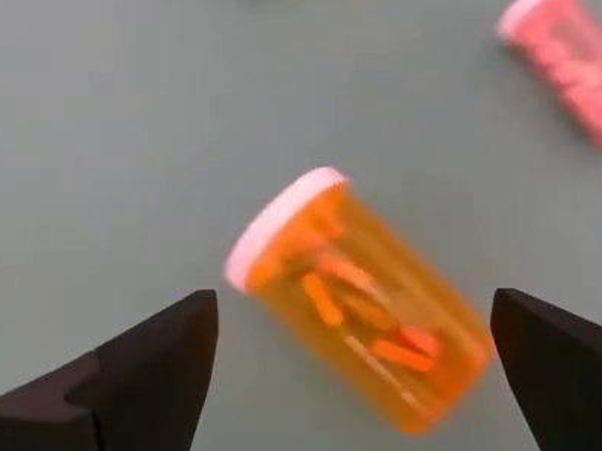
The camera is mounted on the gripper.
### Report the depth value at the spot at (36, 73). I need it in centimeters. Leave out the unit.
20.6

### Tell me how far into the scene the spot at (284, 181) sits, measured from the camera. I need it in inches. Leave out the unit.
7.1

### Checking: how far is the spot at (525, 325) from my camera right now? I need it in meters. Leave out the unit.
0.092

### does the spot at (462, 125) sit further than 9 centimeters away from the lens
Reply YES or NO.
YES.

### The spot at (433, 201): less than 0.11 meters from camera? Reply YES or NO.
NO.

